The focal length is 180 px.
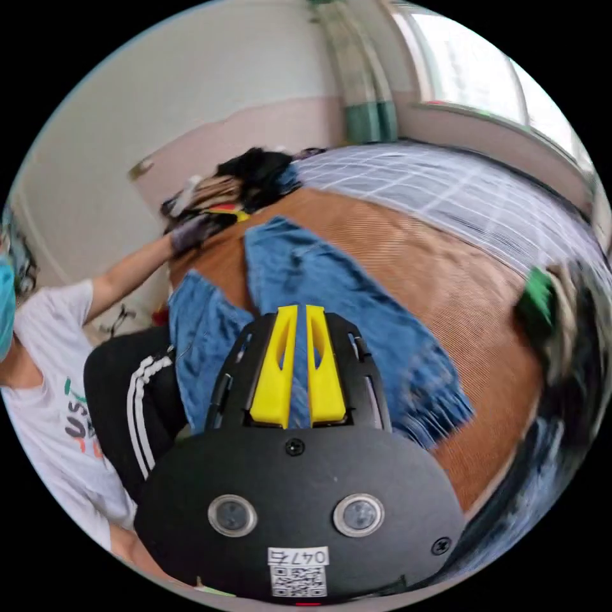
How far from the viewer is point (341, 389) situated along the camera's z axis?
0.226 ft

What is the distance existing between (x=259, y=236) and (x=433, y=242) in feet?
1.68

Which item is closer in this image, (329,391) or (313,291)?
(329,391)

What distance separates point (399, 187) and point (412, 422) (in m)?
0.79

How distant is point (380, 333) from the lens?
0.920 feet

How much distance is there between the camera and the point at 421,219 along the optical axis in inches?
17.03

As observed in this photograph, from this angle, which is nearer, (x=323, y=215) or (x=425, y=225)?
(x=425, y=225)

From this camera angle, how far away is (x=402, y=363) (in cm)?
23.7

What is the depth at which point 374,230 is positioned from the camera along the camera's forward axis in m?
0.45

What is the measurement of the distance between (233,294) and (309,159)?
4.959 feet

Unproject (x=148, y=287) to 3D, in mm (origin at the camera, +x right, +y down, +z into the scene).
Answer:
(-1422, -209, 1209)

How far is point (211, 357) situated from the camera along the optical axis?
32.8 centimetres

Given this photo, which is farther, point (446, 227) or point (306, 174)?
point (306, 174)

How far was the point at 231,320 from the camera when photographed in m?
0.36

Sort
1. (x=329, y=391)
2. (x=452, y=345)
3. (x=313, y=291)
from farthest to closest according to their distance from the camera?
(x=313, y=291) > (x=452, y=345) > (x=329, y=391)

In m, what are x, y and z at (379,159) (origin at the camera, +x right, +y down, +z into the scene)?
(0.459, -0.967, 0.850)

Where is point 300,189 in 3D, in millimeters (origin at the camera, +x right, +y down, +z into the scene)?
(-37, -594, 759)

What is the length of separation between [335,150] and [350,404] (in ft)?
6.70

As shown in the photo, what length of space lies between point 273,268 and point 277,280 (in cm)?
4.8

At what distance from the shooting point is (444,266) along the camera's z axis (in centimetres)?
32.9

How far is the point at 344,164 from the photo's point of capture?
905 millimetres

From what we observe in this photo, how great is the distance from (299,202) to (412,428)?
0.79 m

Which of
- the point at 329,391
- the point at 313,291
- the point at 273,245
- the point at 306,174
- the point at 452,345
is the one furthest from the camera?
the point at 306,174
